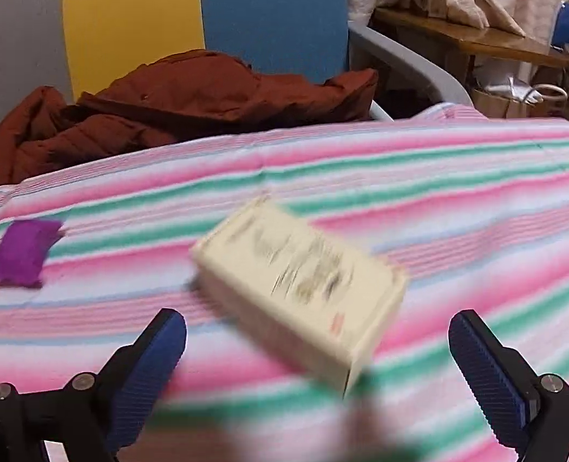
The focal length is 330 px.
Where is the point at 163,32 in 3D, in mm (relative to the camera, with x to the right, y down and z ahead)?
(-302, -468, 660)

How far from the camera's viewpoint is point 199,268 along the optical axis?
165 millimetres

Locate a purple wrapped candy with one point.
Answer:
[24, 249]

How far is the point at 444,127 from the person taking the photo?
12.88 inches

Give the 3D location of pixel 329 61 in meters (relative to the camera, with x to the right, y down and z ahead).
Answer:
(0.109, -0.436, 0.774)

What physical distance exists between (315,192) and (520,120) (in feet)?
1.06

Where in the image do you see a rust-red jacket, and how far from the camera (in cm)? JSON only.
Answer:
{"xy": [167, 106], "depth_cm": 38.9}

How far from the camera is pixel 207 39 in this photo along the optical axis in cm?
69.1

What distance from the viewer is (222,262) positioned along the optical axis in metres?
0.15

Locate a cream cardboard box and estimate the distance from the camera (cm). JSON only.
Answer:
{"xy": [299, 286], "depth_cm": 14.1}

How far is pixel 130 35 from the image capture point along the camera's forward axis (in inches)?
25.41

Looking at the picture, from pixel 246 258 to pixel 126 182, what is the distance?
0.613 ft

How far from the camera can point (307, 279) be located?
0.14 meters

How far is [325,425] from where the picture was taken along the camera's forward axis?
0.457 feet

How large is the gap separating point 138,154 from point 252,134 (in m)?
0.12

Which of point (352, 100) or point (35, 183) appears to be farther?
point (352, 100)

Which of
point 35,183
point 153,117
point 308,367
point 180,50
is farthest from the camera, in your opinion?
point 180,50

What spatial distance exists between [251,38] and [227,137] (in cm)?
52.9

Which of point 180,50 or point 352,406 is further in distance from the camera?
point 180,50

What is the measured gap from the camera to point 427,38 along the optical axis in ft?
2.46

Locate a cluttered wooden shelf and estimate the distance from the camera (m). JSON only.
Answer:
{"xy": [509, 45], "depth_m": 0.625}
